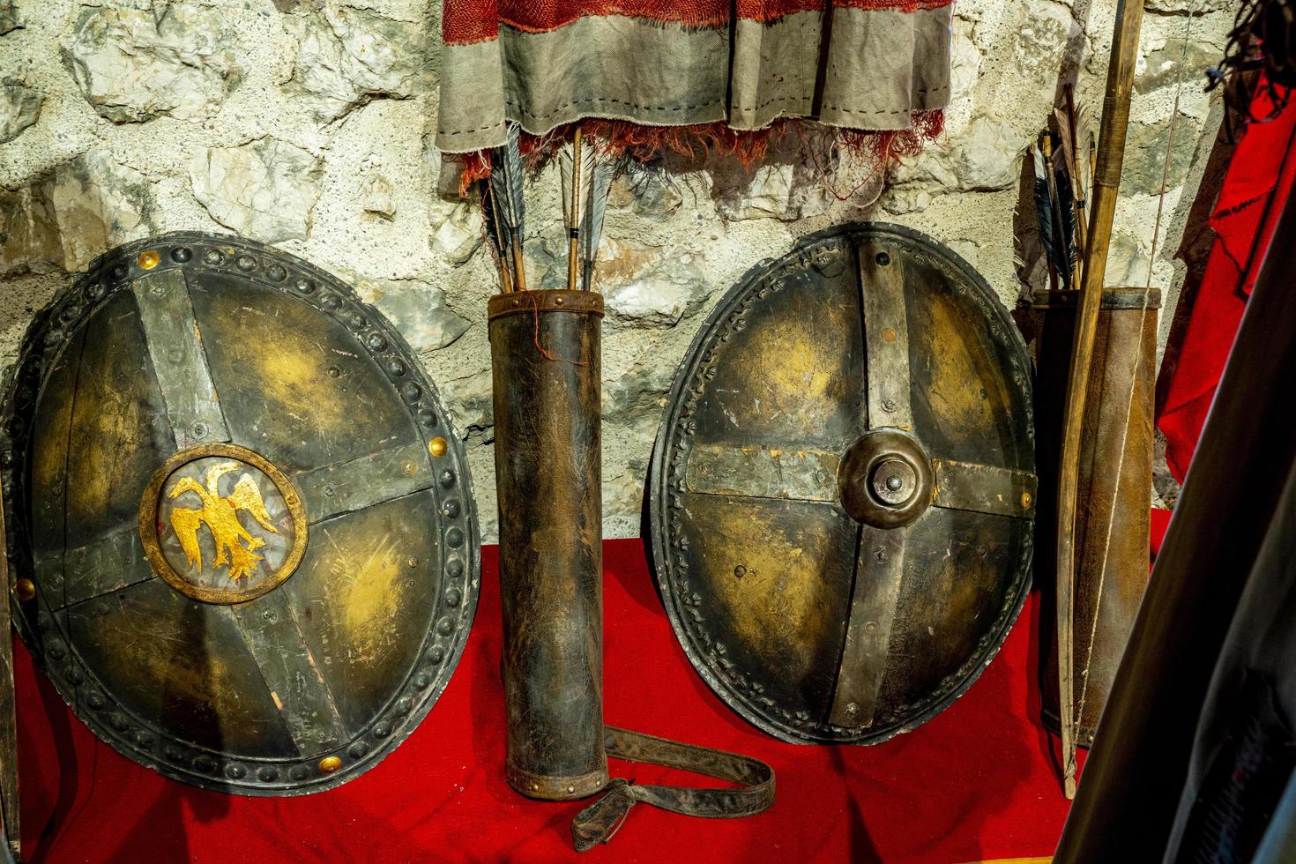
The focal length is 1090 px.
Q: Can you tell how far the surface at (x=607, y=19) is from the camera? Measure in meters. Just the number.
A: 1.20
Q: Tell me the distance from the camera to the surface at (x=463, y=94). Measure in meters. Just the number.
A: 1.18
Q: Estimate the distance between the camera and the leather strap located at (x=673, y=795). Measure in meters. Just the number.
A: 1.21
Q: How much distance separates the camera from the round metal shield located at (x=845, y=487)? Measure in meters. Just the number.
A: 1.28
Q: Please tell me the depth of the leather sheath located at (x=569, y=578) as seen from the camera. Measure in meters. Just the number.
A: 1.20
